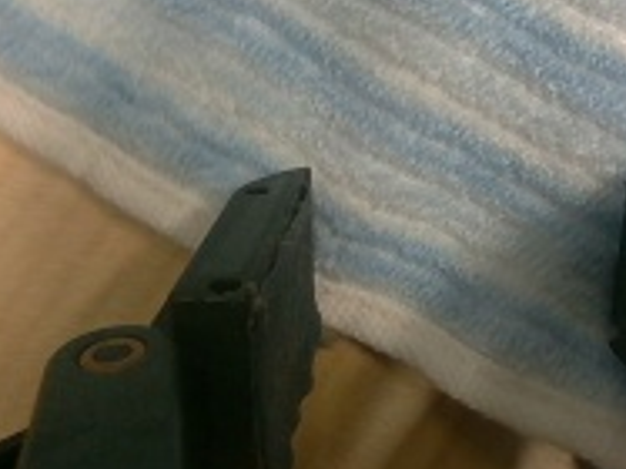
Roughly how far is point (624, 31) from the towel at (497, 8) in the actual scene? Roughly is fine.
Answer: 2 cm
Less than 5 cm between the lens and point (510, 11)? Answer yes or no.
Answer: no
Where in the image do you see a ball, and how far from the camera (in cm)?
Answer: ball not visible
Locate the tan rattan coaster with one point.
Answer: tan rattan coaster not visible
